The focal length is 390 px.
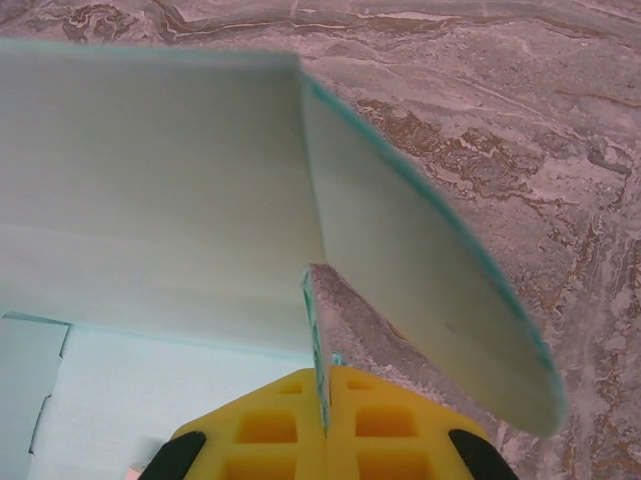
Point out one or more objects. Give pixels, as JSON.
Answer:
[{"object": "card wall", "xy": [312, 321]}]

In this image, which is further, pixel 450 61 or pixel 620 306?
pixel 450 61

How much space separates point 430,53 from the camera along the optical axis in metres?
0.27

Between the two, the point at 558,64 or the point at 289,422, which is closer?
the point at 289,422

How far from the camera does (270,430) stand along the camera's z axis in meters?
0.07

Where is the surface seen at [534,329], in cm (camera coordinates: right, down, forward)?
(11.1, 4.7, 20.2)

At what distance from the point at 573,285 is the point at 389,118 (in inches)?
5.65

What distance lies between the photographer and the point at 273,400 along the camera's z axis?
0.07m

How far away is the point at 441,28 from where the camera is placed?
0.895ft

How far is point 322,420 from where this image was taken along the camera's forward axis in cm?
6.8

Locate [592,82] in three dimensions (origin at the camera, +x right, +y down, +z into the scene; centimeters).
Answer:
(17.6, -10.3, 25.2)

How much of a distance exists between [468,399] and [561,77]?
0.21 m

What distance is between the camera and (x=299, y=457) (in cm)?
5.8

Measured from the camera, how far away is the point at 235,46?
27.5 cm

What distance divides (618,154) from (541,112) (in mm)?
51

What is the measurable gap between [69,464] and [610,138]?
34.2 cm

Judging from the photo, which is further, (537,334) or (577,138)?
(577,138)

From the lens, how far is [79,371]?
18.8cm
